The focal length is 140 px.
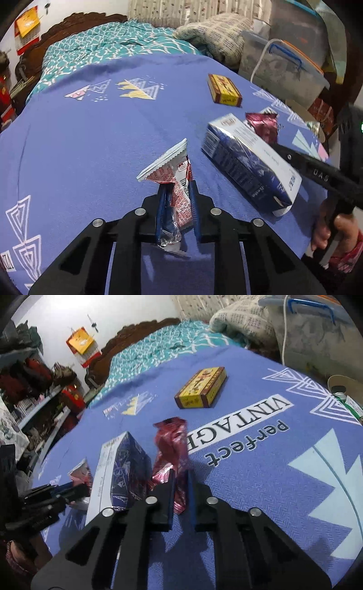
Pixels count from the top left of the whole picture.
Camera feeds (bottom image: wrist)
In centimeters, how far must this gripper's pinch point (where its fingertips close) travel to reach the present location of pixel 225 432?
7.4

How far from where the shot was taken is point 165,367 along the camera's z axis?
47.0cm

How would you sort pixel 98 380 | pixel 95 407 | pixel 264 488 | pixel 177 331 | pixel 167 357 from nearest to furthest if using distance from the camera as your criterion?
pixel 264 488 < pixel 95 407 < pixel 167 357 < pixel 177 331 < pixel 98 380

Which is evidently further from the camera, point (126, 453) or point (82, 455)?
point (82, 455)

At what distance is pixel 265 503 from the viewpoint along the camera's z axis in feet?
0.299

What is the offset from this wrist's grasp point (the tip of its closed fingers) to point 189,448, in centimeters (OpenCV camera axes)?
(0.9, -2.8, 3.6)

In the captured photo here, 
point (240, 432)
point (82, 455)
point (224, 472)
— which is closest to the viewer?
point (224, 472)

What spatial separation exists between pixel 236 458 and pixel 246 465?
0.043ft

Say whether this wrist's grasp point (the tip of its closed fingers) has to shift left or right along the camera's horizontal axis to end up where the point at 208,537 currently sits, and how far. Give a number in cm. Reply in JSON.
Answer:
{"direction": "right", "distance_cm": 2.0}

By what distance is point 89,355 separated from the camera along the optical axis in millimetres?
1525

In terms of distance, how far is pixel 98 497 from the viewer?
9.7cm

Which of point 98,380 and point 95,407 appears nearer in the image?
point 95,407

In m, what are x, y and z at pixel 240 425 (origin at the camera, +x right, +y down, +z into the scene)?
(0.071, -0.019, 0.157)

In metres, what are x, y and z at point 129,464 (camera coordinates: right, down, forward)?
(-0.052, 0.023, 0.133)

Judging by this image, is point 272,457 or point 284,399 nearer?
point 272,457

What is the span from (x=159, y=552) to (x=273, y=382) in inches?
11.28

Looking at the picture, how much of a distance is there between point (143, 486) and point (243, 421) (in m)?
0.137

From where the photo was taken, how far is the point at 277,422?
0.445 ft

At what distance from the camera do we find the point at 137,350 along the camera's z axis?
4.952 ft

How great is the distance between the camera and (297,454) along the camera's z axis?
4.00 inches

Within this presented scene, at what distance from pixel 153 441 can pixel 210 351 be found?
0.394 metres

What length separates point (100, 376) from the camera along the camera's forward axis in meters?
1.765

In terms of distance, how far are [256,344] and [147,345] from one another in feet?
5.170

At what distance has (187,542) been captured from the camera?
95 mm

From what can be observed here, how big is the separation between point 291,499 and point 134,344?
7.545 feet

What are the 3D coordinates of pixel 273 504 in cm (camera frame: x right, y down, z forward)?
(7.5, 5.2, 8.7)

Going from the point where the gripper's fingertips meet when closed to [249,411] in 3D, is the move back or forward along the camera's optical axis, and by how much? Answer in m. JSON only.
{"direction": "forward", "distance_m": 0.037}
